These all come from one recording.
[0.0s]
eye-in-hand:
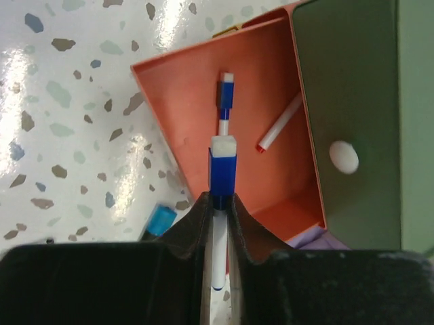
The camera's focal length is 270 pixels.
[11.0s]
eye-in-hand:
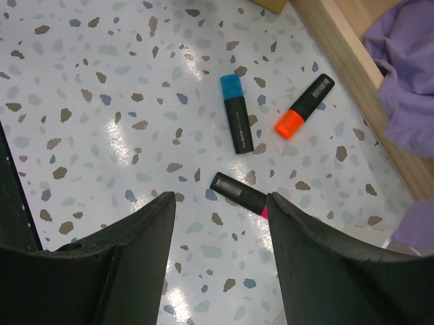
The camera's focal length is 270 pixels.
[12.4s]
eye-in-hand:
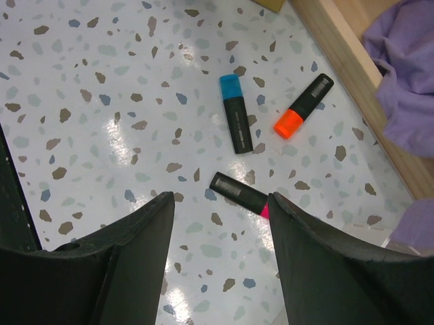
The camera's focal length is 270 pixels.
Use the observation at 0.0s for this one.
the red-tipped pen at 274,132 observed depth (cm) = 26.2
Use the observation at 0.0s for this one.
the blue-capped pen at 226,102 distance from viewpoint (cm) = 23.2
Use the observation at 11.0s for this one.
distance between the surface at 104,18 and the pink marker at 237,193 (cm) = 30.7
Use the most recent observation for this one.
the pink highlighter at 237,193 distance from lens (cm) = 33.3
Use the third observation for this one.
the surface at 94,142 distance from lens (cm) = 34.9
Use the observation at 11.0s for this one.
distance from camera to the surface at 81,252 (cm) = 6.7
